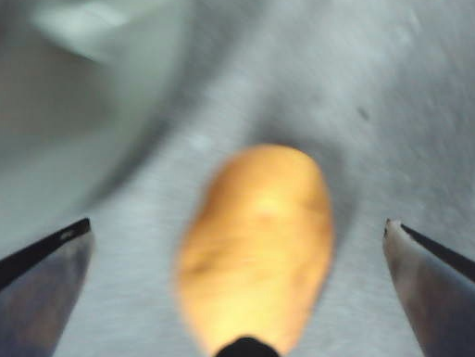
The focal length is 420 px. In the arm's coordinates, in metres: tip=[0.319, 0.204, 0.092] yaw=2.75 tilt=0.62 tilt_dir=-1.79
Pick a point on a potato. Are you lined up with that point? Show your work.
Potato: pixel (255, 256)
Spot straight below the gripper: (249, 233)
Error right in the image: about 0.003 m
Error up in the image: about -0.009 m
Image right, in the arm's axes = (cos(yaw), sin(yaw)) = (cos(2.75), sin(2.75)) = (-0.924, 0.382)
Image up, in the arm's axes = (-sin(yaw), cos(yaw)) = (-0.382, -0.924)
Move = error right * image right + error up * image up = 0.003 * (-0.924, 0.382) + (-0.009) * (-0.382, -0.924) = (0.001, 0.009) m
Goal = tip + move = (0.319, 0.204) + (0.001, 0.009) = (0.320, 0.213) m
Distance to move = sqrt(0.001^2 + 0.009^2) = 0.009 m
Lined up (within 0.02 m)? 0.009 < 0.02, so yes
